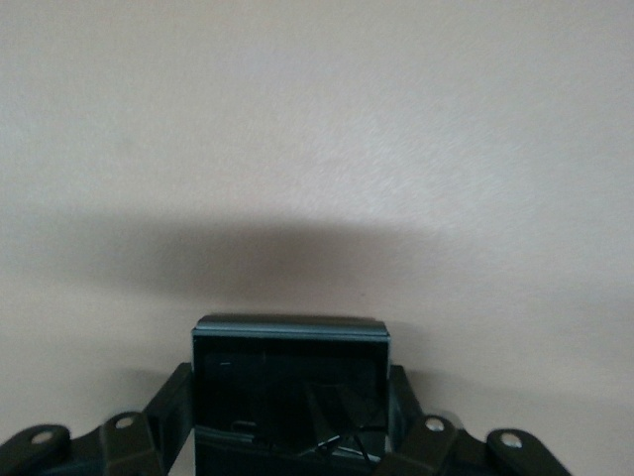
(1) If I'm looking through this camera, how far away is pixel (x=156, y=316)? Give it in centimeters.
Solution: approximately 15.9 cm
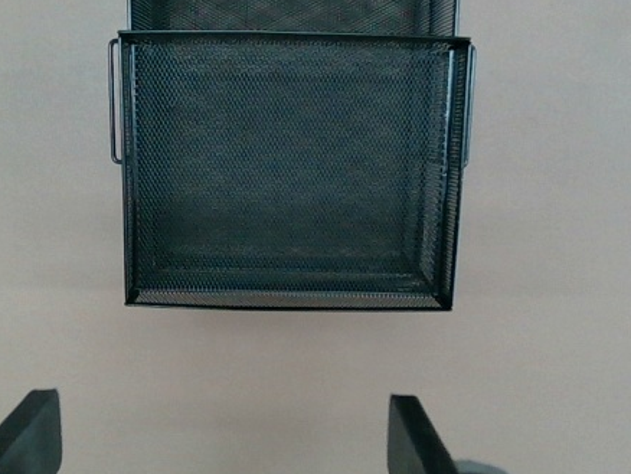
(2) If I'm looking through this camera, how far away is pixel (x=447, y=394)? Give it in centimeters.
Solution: approximately 61.8 cm
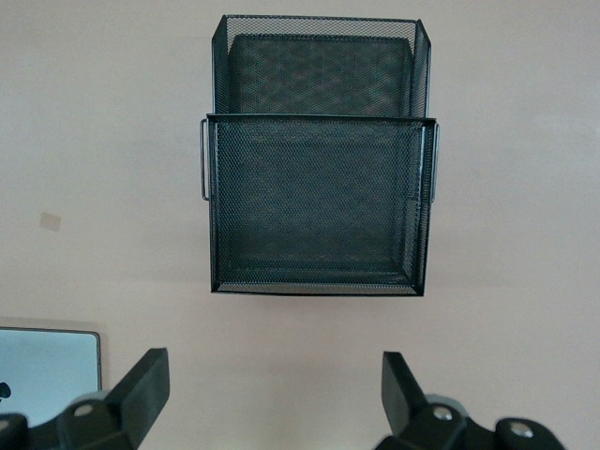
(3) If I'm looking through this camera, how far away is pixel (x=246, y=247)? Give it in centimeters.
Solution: approximately 56.2 cm
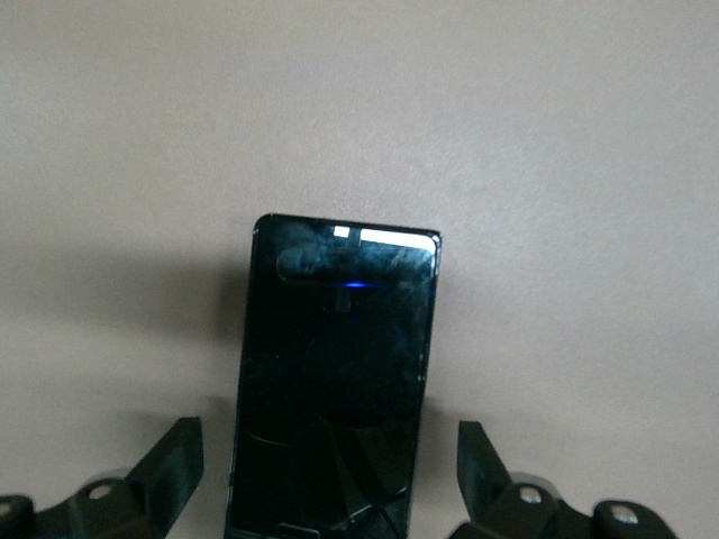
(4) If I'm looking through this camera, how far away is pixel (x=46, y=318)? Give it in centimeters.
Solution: approximately 17.5 cm
